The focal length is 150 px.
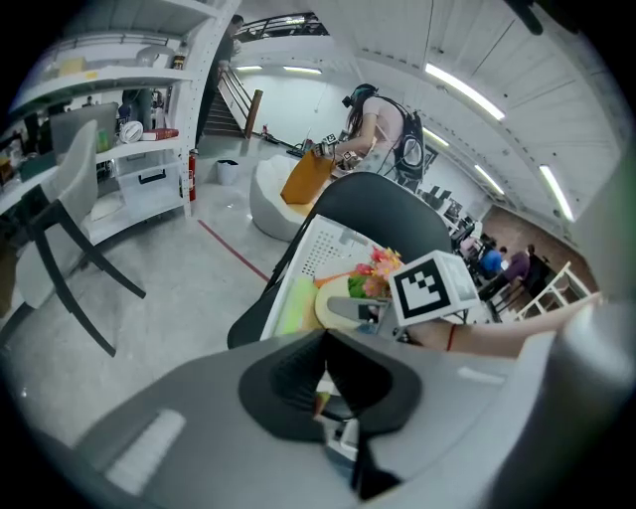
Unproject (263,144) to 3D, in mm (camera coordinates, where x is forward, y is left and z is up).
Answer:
(3098, 1462, 2725)

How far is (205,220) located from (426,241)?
143.8 cm

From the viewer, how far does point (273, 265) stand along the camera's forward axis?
1015 millimetres

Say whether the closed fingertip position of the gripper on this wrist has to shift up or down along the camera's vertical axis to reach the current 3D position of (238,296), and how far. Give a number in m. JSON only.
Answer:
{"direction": "down", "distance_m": 0.186}

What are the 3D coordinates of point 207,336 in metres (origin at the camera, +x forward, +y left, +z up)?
(0.543, 0.537, -0.384)

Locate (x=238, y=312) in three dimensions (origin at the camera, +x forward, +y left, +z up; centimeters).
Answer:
(69.6, 44.4, -30.7)

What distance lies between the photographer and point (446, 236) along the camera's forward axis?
1.221 ft

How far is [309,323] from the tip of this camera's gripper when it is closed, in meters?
0.188

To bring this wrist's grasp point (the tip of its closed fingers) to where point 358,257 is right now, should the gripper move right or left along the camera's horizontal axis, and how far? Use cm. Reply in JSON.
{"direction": "right", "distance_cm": 9.8}

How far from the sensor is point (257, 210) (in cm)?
106.8

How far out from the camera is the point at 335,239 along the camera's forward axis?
413mm

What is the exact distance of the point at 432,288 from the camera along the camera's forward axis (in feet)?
0.414

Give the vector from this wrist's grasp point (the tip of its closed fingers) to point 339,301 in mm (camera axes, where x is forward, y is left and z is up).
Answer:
(117, -18, -21)

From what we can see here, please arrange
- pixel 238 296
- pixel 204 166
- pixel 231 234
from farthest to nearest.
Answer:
pixel 204 166
pixel 231 234
pixel 238 296

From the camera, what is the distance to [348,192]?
1.349ft

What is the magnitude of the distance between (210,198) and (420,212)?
5.588 feet

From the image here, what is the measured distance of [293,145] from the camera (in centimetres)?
374.7

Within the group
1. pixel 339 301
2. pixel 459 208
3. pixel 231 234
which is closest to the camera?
pixel 339 301

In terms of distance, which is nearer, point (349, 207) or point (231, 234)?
point (349, 207)

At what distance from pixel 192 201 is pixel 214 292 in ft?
3.374

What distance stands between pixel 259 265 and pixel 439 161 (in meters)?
6.733

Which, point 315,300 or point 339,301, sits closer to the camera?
point 339,301

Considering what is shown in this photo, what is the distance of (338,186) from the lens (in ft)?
1.350

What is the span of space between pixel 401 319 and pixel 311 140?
4599 mm

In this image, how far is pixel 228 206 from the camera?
1.268 meters

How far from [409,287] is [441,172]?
6778 mm

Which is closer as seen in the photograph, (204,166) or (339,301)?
(339,301)
